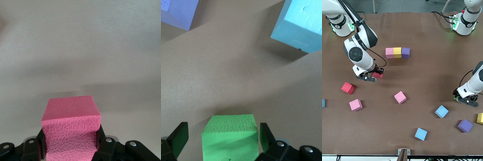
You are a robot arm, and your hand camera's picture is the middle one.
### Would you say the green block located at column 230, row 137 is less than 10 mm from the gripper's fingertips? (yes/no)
No.

